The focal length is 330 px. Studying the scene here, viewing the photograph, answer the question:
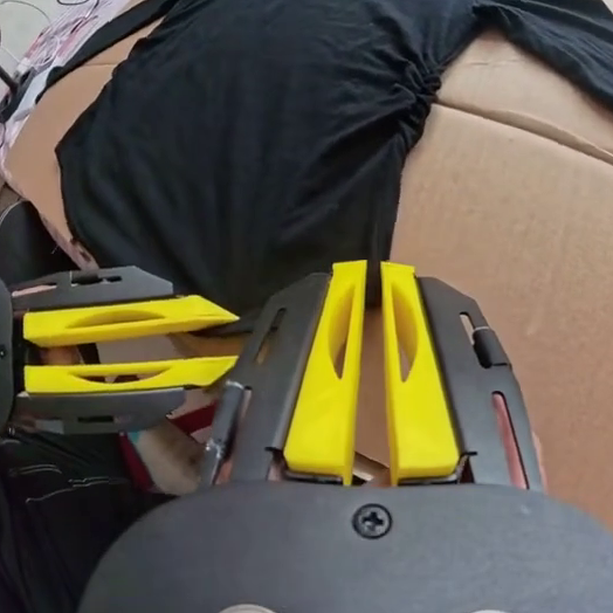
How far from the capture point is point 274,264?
355 mm

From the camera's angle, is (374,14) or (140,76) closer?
(374,14)

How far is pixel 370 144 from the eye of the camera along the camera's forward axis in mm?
327

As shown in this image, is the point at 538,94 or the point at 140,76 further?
the point at 140,76

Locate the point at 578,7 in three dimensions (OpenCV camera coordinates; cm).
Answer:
(41.3, -47.4, 26.1)

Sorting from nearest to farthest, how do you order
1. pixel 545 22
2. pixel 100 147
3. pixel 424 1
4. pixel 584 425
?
1. pixel 584 425
2. pixel 545 22
3. pixel 424 1
4. pixel 100 147

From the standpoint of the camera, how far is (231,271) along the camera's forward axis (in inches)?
14.63

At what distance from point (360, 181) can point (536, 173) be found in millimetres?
191

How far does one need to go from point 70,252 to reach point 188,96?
34.6 centimetres

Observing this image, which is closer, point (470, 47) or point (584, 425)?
point (584, 425)

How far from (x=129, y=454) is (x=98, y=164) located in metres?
0.677

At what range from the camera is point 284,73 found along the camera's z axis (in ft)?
1.328

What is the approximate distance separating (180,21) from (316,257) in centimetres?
69.0

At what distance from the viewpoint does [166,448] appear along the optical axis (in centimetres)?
76.1

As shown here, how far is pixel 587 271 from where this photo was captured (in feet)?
0.787

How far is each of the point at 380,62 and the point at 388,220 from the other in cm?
23.8

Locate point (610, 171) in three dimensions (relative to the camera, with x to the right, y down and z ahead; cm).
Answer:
(32.7, -14.2, 23.9)

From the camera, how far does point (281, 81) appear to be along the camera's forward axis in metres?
0.403

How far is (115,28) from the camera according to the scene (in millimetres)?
686

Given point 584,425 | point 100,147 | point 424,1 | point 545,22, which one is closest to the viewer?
point 584,425

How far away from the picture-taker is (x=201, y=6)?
546 mm

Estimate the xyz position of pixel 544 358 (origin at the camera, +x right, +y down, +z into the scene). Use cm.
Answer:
(21.0, 5.3, 24.6)

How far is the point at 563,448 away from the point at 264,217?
0.387m
